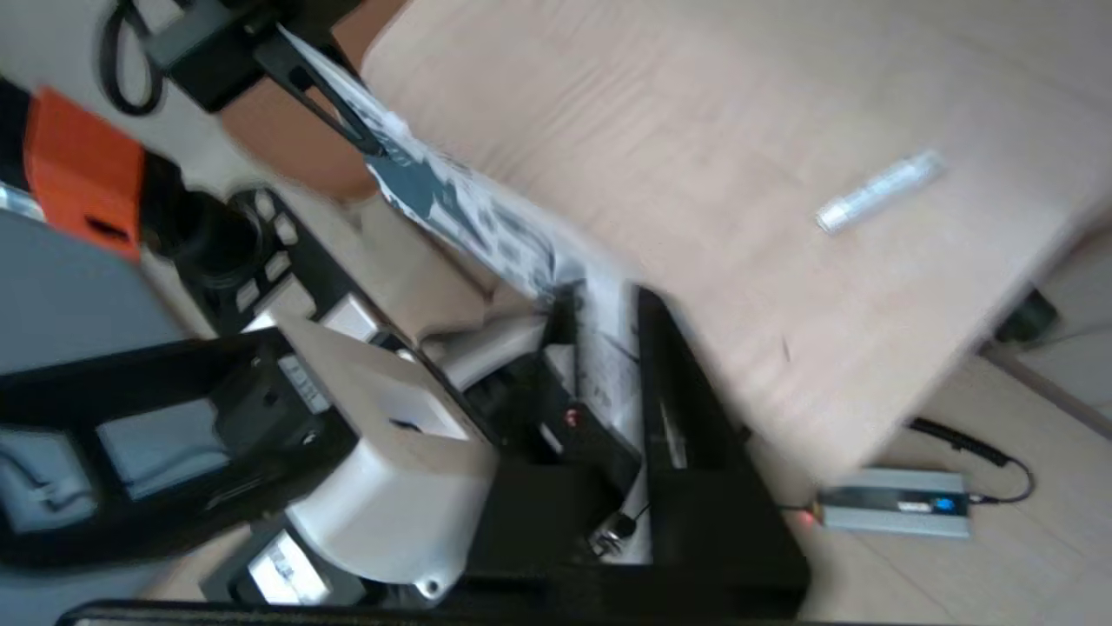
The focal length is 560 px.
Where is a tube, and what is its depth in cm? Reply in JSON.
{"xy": [877, 192], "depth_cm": 33.2}
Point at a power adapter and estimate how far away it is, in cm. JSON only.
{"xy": [896, 514], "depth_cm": 94.4}
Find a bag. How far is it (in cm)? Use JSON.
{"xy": [452, 201], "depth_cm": 26.1}
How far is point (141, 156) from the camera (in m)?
0.525
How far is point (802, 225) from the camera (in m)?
0.348
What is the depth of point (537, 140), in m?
0.415
